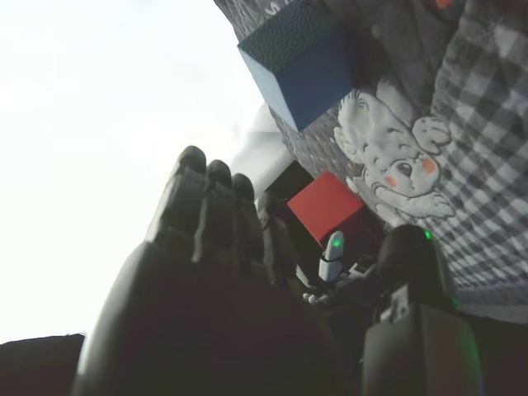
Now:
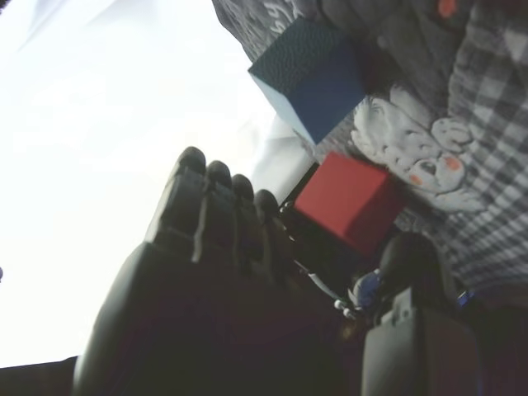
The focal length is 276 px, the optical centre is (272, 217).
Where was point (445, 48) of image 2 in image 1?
[437, 40]
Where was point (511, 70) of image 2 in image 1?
[497, 67]
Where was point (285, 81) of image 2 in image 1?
[276, 58]
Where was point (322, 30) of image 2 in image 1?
[318, 13]
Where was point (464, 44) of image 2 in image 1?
[455, 36]
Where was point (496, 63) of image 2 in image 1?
[483, 58]
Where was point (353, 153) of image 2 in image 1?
[333, 152]
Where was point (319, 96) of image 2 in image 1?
[308, 80]
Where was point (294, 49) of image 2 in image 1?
[288, 28]
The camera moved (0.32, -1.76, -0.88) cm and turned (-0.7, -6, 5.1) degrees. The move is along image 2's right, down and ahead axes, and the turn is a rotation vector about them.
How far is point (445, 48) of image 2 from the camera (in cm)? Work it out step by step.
In image 1: (437, 40)
Lens distortion: too large to triangulate
Depth by eye ≈ 15.6 cm
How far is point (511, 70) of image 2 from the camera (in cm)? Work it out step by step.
In image 1: (497, 67)
Lens distortion: too large to triangulate
Depth by eye ≈ 14.0 cm
